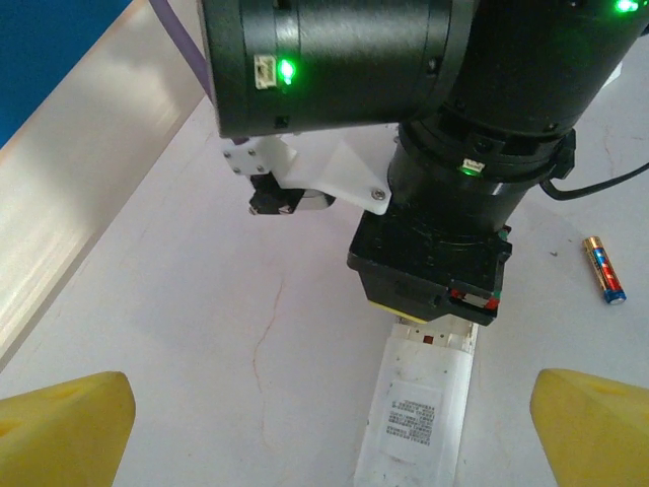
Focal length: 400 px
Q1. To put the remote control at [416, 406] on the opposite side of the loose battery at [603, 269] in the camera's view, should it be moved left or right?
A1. right

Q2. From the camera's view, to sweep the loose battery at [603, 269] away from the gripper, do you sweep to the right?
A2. yes

